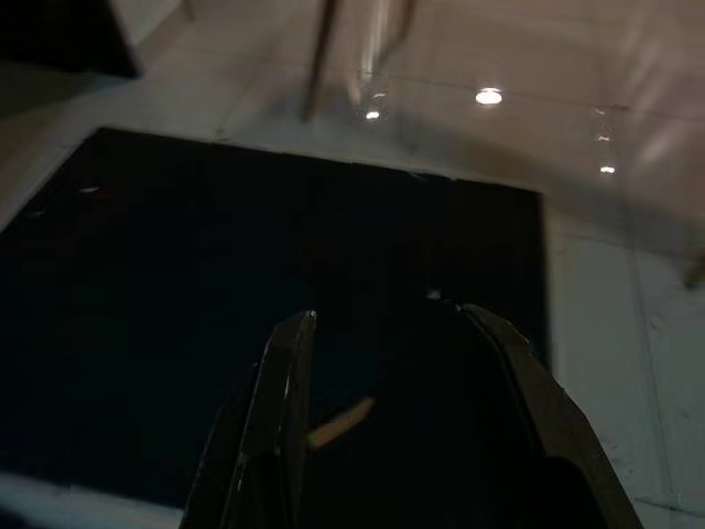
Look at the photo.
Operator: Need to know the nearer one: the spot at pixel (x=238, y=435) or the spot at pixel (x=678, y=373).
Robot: the spot at pixel (x=238, y=435)
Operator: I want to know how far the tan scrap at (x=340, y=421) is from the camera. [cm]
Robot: ~79.1 cm
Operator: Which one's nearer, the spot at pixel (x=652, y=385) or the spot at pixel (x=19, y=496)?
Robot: the spot at pixel (x=19, y=496)
